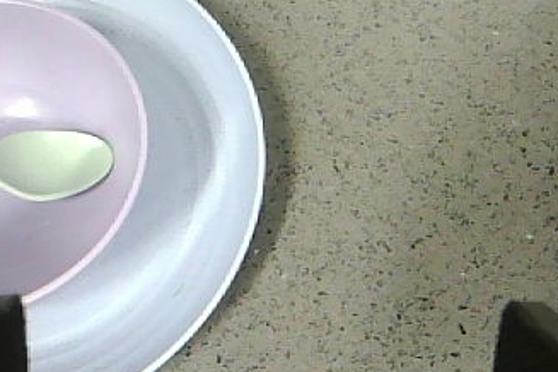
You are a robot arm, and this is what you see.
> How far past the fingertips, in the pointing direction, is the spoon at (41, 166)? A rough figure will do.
About 23 centimeters
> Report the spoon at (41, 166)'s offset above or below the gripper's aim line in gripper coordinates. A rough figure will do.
7 centimeters down
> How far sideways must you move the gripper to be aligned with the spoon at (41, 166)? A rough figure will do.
9 centimeters left
